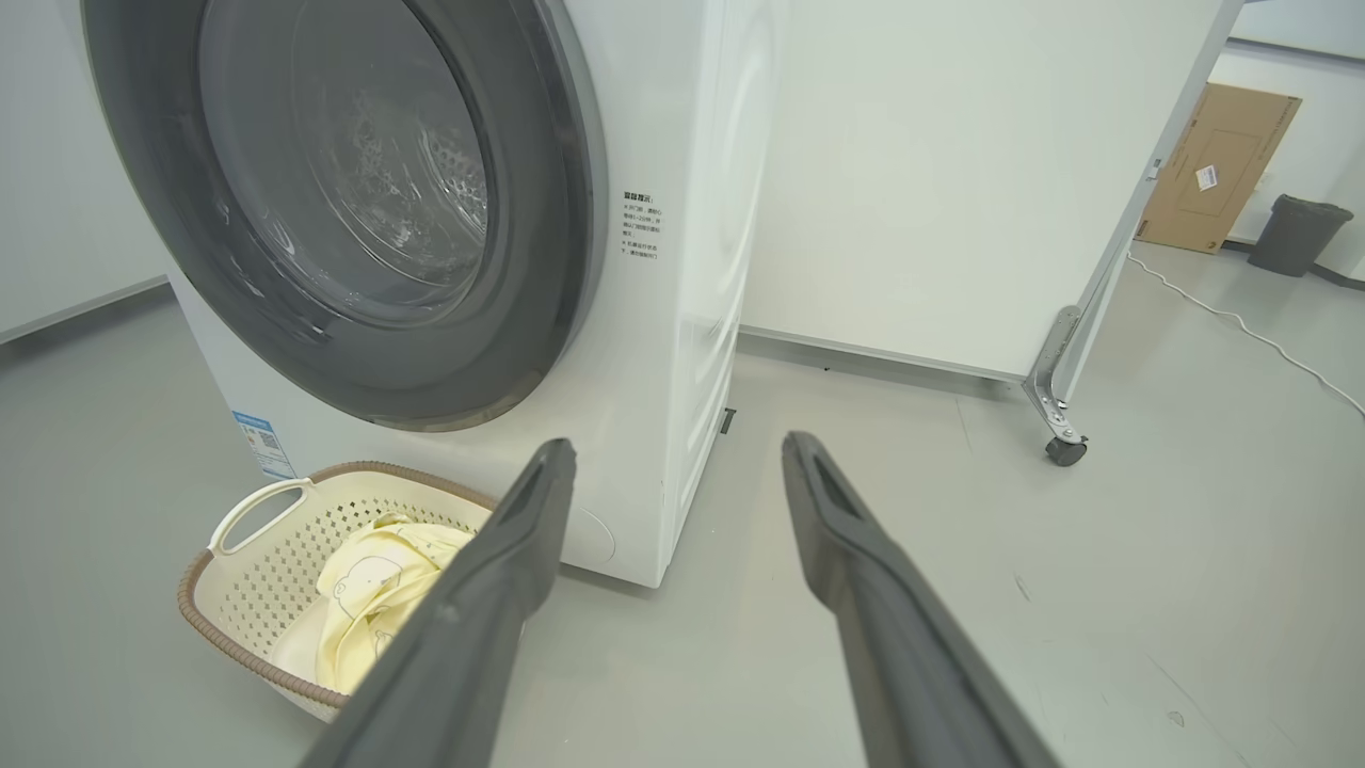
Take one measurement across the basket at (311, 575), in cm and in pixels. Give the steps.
Physical span ≈ 22.5 cm
Endpoints: (242, 664), (396, 466)
Span in the image = sqrt((396 - 242)^2 + (664 - 466)^2) = 251 px
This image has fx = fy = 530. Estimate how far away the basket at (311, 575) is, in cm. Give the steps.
Distance from the camera = focal length * physical span / span in the image = 530 * 22.5 / 251 = 47.5 cm
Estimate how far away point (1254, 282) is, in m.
1.96
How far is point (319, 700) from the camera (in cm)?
39.2
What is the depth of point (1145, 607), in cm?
66.8
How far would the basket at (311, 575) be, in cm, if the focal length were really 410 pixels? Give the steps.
Distance from the camera = focal length * physical span / span in the image = 410 * 22.5 / 251 = 36.8 cm
